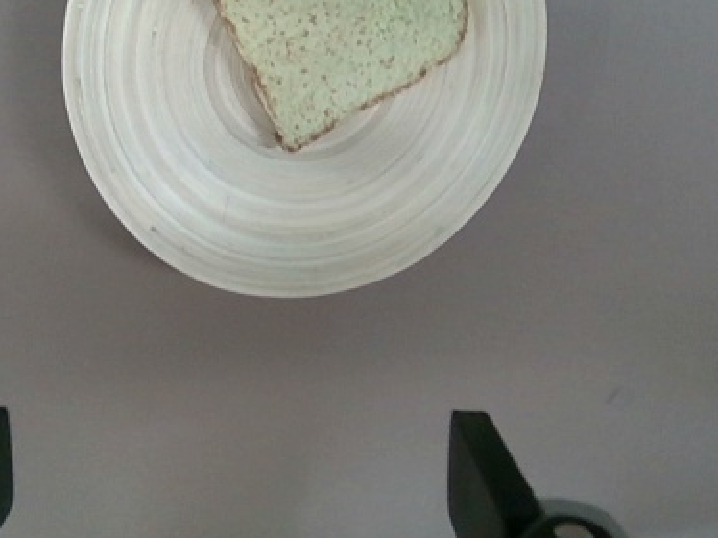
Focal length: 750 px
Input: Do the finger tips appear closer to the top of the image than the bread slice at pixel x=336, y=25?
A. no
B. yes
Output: A.
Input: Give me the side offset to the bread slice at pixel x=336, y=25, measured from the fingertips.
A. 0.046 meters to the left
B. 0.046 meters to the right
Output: B.
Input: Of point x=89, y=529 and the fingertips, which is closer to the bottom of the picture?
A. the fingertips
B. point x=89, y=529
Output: B.
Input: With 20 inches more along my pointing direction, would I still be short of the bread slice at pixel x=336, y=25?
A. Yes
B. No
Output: B.
